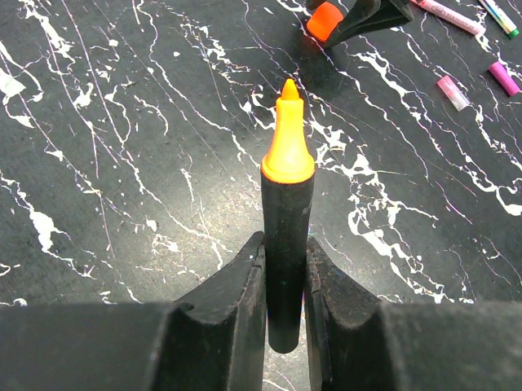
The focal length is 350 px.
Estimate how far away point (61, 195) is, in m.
0.24
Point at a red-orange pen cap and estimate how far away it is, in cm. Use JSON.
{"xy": [327, 15], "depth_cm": 33.0}
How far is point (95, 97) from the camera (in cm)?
26.7
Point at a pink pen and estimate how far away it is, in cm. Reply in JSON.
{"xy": [469, 24], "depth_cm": 39.8}
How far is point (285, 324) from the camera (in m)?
0.13
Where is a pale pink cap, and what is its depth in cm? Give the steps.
Location: (459, 101)
Endpoints: (441, 78), (464, 106)
Apparent span = √((464 - 441)² + (106 - 78)²) = 36 px
Physical span ≈ 3.8 cm
Depth = focal length · physical span / apparent span = 350 · 3.8 / 36 = 36.9 cm
